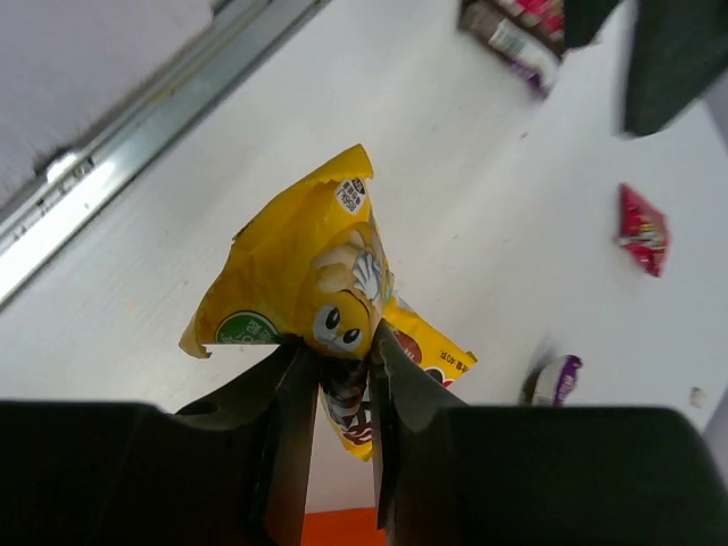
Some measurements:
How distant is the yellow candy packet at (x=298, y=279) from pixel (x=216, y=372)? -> approximately 25.3 centimeters
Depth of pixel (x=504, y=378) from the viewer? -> approximately 45.1 centimeters
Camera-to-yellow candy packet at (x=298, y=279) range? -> approximately 11.3 centimeters
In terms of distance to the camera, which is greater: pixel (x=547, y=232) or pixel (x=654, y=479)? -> pixel (x=547, y=232)
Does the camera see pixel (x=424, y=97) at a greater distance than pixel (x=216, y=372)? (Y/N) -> Y
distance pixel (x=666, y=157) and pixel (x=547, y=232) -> approximately 21.3 centimeters
